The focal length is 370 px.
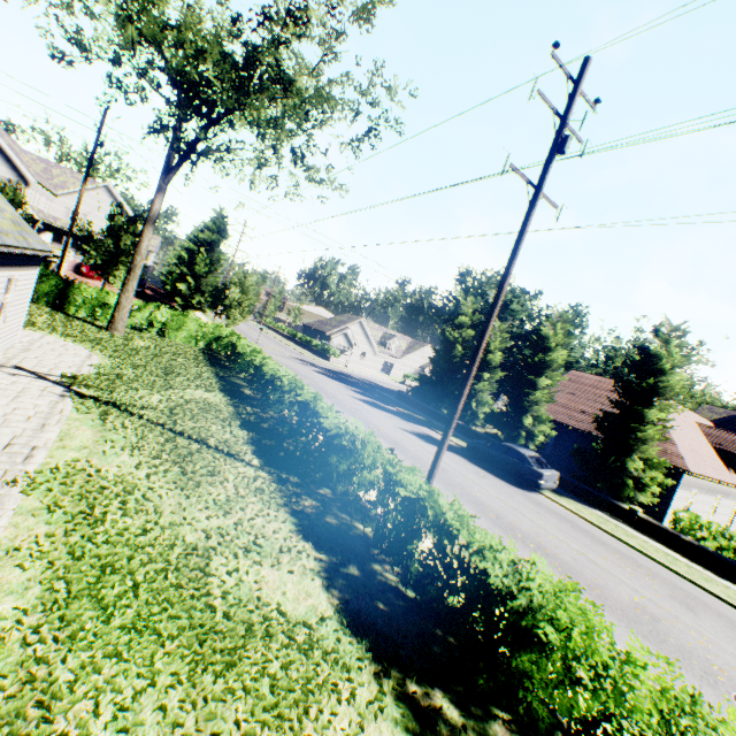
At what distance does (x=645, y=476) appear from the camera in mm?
19219

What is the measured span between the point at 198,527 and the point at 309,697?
3457 millimetres

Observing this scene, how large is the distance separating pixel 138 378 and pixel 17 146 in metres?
51.6

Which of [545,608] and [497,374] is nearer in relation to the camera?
[545,608]

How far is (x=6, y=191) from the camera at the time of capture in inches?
1079

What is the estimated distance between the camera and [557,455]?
998 inches

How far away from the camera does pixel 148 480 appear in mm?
7527

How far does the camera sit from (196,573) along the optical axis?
5547 millimetres

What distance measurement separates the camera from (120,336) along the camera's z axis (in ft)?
64.0

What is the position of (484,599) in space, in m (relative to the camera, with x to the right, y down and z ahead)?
(1.81, 3.60, 5.72)

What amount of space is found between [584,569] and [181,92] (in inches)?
1140

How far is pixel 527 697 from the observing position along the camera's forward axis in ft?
15.0

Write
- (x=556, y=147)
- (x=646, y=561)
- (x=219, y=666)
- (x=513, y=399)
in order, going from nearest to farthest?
(x=219, y=666) → (x=556, y=147) → (x=646, y=561) → (x=513, y=399)

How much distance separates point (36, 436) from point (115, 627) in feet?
17.8

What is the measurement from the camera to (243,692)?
13.5 ft

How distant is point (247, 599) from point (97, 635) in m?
1.83

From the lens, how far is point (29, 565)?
4.73 metres

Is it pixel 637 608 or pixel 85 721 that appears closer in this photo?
pixel 85 721

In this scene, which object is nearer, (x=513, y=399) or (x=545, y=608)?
(x=545, y=608)

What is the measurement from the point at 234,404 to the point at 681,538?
2009cm

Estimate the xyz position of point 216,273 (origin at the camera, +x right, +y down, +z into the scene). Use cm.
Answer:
(-1636, -1026, 3981)

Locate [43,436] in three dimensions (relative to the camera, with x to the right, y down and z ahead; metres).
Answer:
(-6.83, 1.44, 7.74)

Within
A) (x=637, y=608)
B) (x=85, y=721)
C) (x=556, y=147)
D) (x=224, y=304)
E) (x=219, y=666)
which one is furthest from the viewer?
(x=224, y=304)
